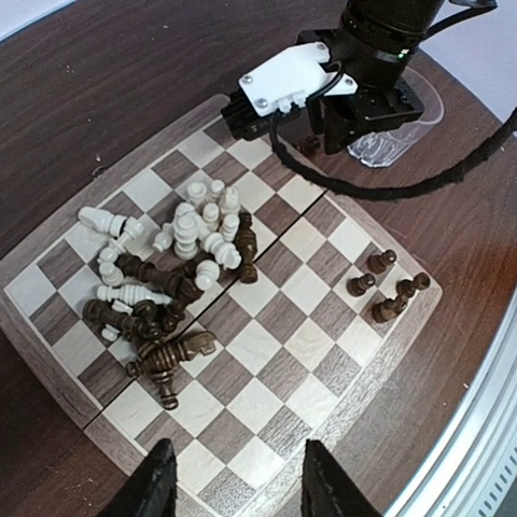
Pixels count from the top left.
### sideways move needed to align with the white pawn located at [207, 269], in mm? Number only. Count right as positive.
-23

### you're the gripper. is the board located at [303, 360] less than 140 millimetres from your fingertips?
no

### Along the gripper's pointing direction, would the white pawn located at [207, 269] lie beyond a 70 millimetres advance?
yes

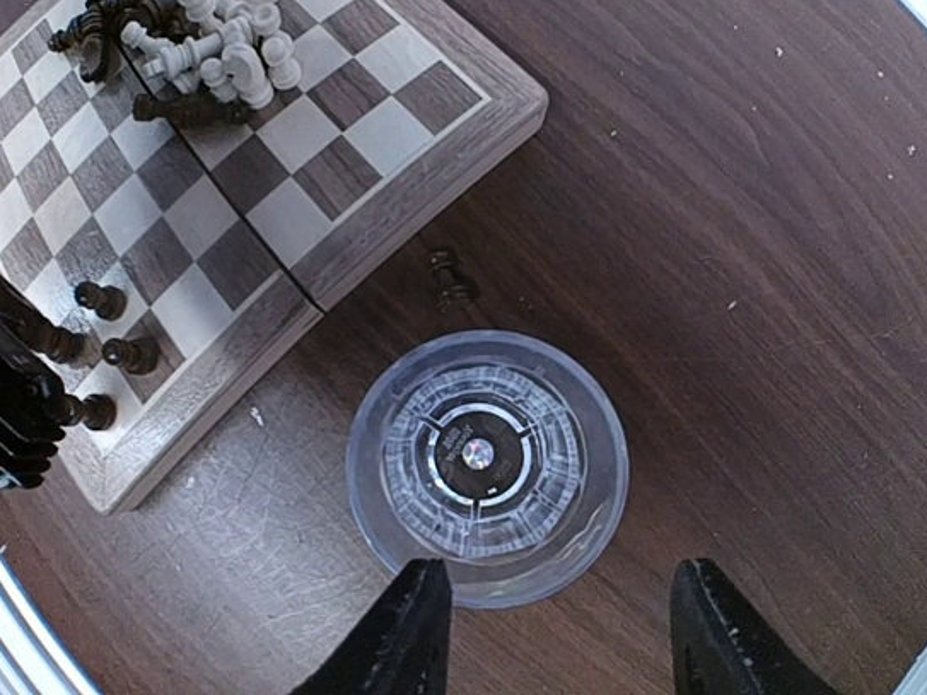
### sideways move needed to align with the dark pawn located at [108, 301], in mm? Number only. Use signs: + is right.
-193

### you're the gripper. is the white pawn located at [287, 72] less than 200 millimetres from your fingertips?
no

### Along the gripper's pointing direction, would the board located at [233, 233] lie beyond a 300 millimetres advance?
no

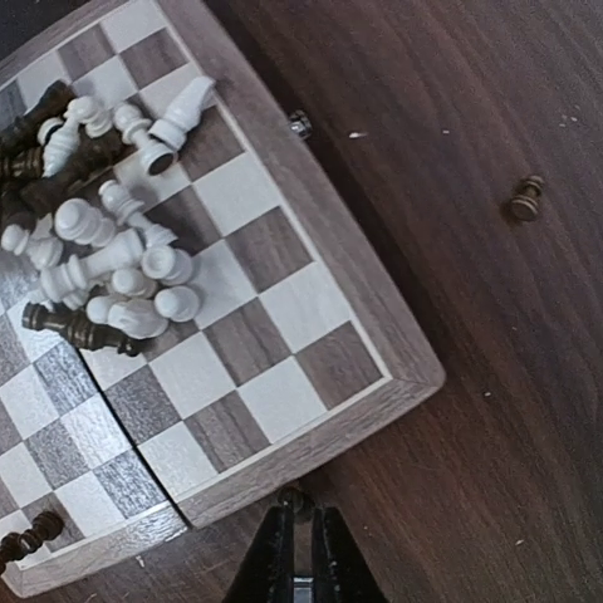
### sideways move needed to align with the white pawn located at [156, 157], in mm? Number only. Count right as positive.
-63

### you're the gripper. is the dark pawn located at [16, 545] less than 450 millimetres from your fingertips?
yes

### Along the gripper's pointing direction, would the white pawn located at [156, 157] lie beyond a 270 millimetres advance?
no

